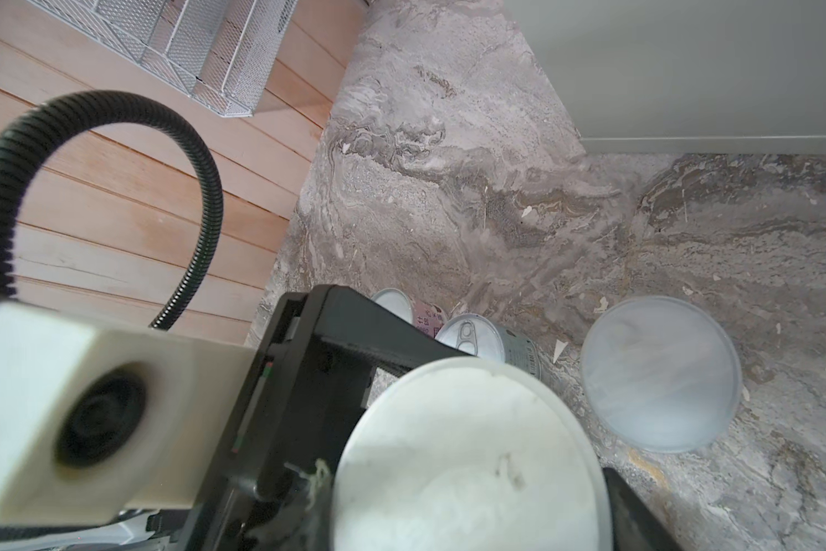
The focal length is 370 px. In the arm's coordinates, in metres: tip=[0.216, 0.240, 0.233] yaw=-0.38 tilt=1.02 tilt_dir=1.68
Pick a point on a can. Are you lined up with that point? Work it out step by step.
Can: at (469, 332)
Spot straight below the gripper: (455, 489)
Gap right in the image ≈ -0.105 m, after correcting for the viewing angle (in raw pixels, the point is right of the landing spot)
Gap up in the image ≈ 0.086 m
Image right, in the arm's axes = (cos(yaw), sin(yaw)) = (cos(-0.38), sin(-0.38)) = (0.929, -0.371)
Image up, in the arm's axes = (-sin(yaw), cos(yaw)) = (0.371, 0.929)
Move = gap right × image right + gap up × image up = -0.105 × (0.929, -0.371) + 0.086 × (0.371, 0.929) = (-0.066, 0.119) m
Target = tip + move = (0.216, 0.240) + (-0.066, 0.119) = (0.150, 0.359) m
Distance to move = √((-0.066)² + 0.119²) = 0.136 m
Lined up (within 0.02 m)? 0.136 ≥ 0.02, so no
